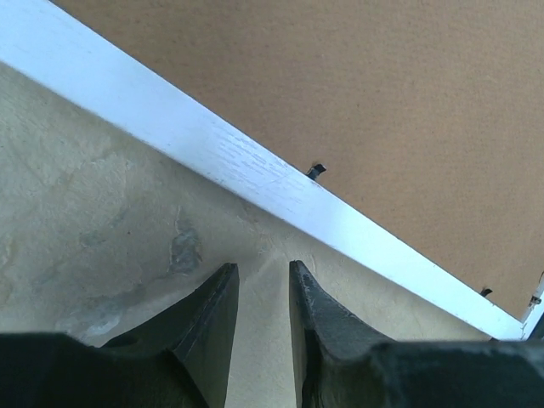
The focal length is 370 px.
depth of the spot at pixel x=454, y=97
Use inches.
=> 6.6
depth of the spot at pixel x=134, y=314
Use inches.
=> 5.6
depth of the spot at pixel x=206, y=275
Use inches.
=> 5.9
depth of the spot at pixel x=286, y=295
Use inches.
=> 6.8
